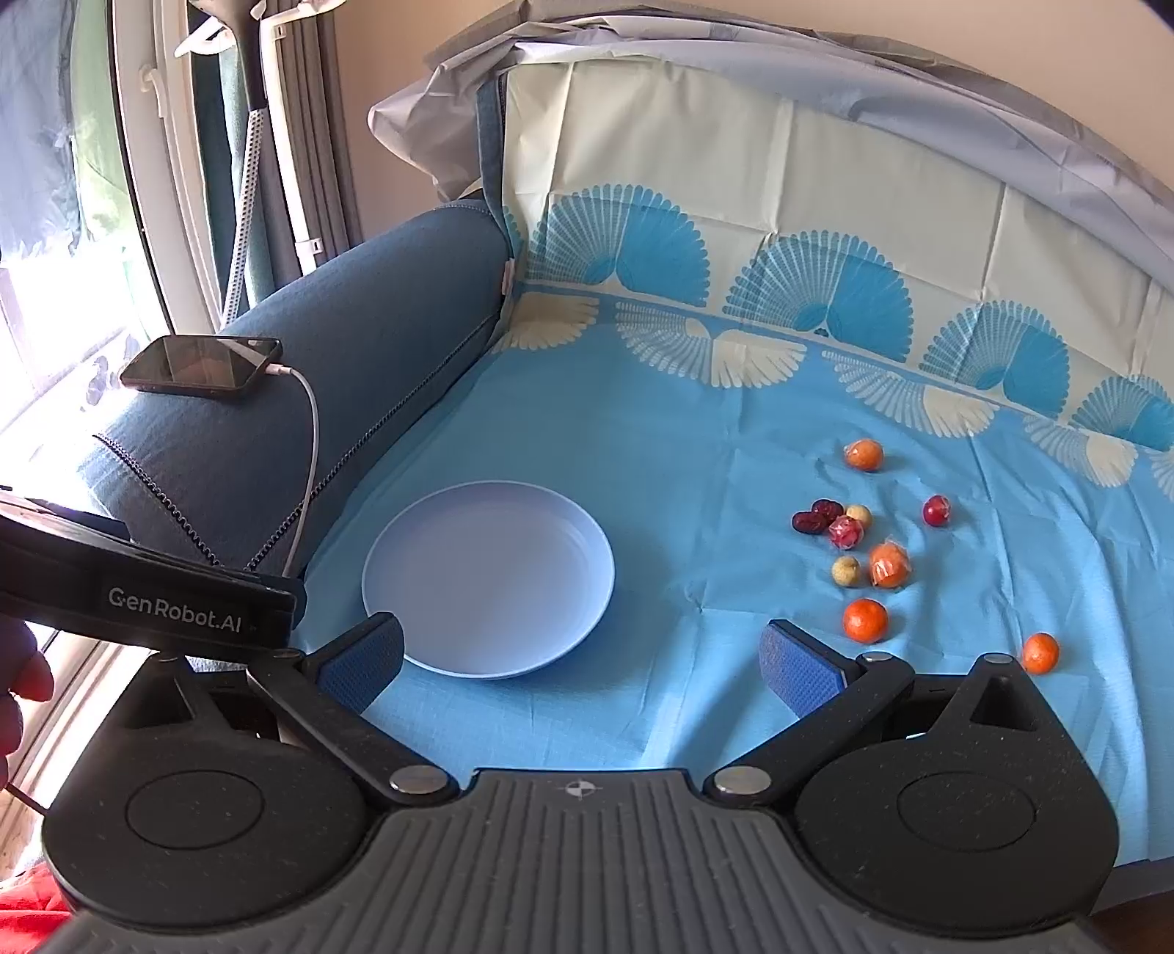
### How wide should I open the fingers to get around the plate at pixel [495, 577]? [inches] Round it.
approximately 8 inches

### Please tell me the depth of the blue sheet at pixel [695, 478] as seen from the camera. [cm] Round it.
approximately 54 centimeters

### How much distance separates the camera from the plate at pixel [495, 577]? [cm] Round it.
approximately 44 centimeters

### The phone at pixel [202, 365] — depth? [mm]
approximately 386 millimeters

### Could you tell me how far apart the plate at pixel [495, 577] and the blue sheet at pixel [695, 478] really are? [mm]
approximately 225 millimeters

